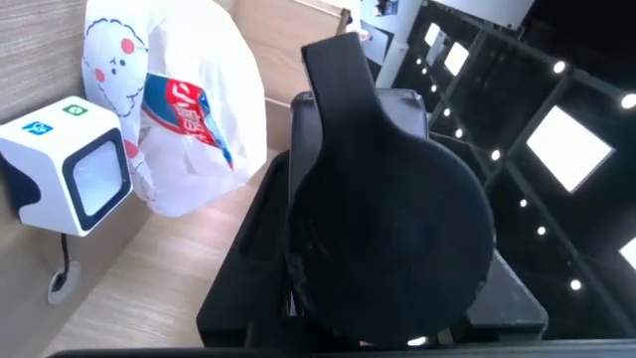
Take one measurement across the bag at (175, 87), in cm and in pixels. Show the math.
True size ≈ 17.4 cm
Edge pixels: (120, 116), (248, 50)
Apparent size = sqrt((248 - 120)^2 + (116 - 50)^2) = 144 px
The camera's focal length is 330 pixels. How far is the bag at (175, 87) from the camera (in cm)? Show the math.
Distance from the camera = focal length * true size / apparent size = 330 * 17.4 / 144 = 39.9 cm
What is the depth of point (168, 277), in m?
0.56
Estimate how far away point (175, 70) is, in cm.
41.1
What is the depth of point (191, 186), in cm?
50.3
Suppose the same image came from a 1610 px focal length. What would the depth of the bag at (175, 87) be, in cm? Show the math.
Distance from the camera = focal length * true size / apparent size = 1610 * 17.4 / 144 = 194.5 cm
